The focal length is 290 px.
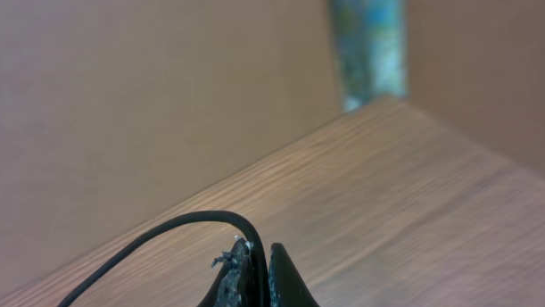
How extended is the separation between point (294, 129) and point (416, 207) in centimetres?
16.6

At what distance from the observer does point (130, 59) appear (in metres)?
0.25

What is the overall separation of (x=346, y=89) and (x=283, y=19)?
13.1cm

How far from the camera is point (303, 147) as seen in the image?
0.36 metres

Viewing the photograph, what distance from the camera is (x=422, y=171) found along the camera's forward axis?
0.28 metres

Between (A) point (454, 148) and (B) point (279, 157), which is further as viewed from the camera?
(B) point (279, 157)

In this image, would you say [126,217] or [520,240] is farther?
[126,217]

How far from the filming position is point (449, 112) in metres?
0.30

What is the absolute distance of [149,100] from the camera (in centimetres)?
27.8

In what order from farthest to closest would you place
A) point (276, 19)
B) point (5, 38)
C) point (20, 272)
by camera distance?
point (20, 272)
point (276, 19)
point (5, 38)

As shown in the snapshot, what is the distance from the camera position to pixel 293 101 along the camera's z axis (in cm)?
34.5

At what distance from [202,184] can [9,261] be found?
0.22m

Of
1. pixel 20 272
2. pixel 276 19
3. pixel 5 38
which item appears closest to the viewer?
pixel 5 38

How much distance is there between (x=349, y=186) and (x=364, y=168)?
29 millimetres

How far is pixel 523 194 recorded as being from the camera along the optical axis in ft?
0.79

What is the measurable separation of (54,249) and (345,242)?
1.048 feet

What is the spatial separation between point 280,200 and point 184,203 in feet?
0.41

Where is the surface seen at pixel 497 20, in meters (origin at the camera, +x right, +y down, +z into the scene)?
(0.167, -0.099, 0.215)

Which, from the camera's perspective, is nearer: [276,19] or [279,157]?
[276,19]

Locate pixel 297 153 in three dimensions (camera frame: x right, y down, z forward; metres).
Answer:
(0.031, -0.001, 0.359)

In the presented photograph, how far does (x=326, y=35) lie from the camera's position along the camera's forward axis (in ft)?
1.05

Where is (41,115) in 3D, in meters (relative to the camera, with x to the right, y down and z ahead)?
(-0.204, -0.033, 0.248)

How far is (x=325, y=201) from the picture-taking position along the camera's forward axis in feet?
0.96
